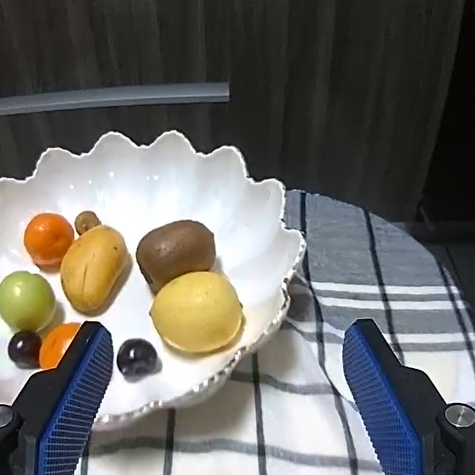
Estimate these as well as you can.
Scanning the image from left to right, is the green fruit seen at 25,301 passed before the yellow fruit seen at 198,314?
=> yes
If the robot visits the green fruit seen at 25,301 first and then the yellow fruit seen at 198,314, which way does it travel between them, left or right?
=> right
